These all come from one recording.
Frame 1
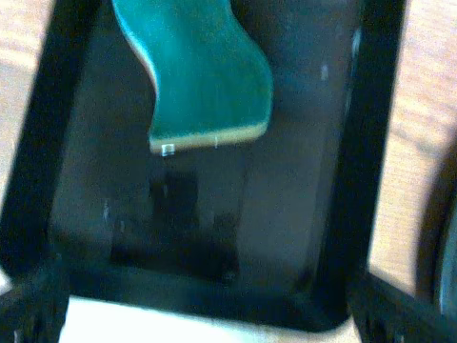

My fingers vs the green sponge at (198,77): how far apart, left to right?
0.2 inches to the left.
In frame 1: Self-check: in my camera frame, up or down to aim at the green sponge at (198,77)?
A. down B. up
B
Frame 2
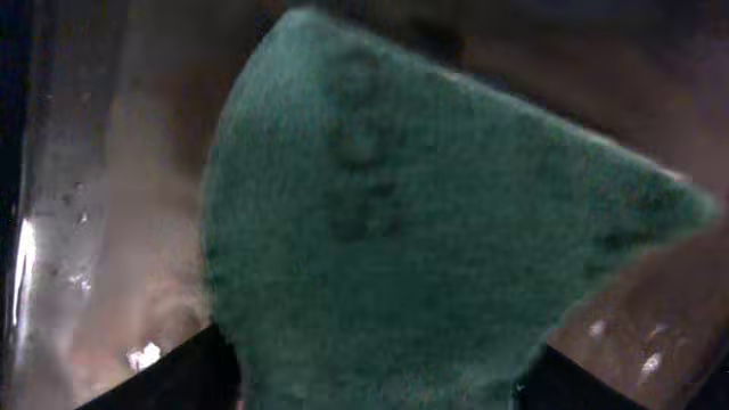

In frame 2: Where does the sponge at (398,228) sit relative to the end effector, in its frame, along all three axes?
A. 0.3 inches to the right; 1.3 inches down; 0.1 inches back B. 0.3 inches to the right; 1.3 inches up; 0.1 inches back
B
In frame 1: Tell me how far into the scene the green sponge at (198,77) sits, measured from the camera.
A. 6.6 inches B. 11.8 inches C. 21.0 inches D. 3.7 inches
A
